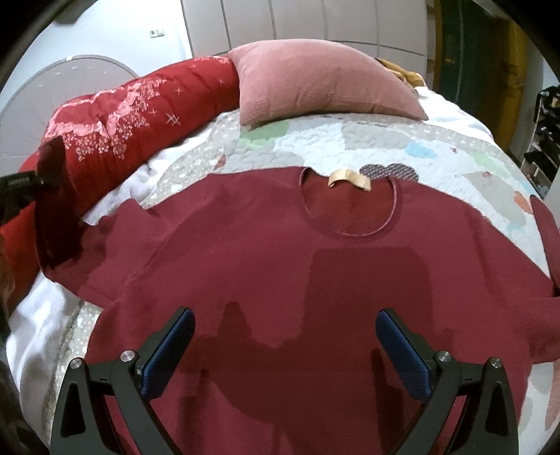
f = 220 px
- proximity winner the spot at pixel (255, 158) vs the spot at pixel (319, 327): the spot at pixel (319, 327)
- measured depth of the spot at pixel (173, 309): 14 cm
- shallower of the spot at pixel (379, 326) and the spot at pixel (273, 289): the spot at pixel (379, 326)
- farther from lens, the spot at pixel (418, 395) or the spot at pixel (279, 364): the spot at pixel (279, 364)
